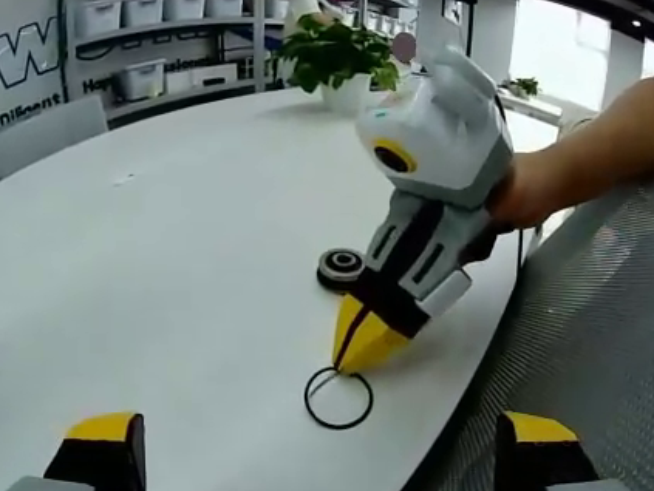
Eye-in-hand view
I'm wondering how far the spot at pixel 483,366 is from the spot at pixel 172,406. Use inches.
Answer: 9.0 in
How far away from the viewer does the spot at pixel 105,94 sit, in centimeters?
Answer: 194.1 cm
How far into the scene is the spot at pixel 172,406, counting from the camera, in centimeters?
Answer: 17.6 cm
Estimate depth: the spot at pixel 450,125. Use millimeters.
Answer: 151 mm
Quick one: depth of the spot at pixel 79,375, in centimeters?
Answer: 18.3 cm
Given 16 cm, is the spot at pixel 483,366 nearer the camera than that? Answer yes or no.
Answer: no
